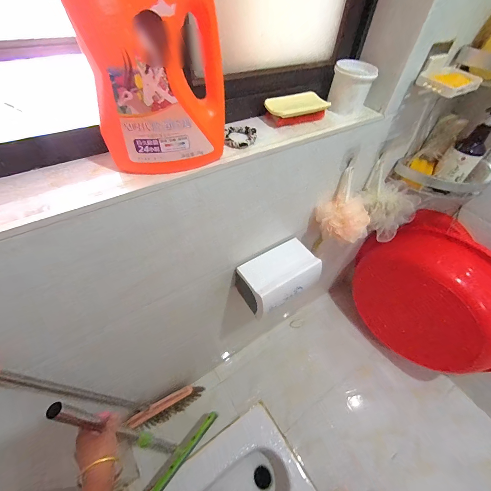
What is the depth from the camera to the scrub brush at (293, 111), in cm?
51.8
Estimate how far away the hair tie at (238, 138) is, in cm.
45.4
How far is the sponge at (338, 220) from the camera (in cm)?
68.9
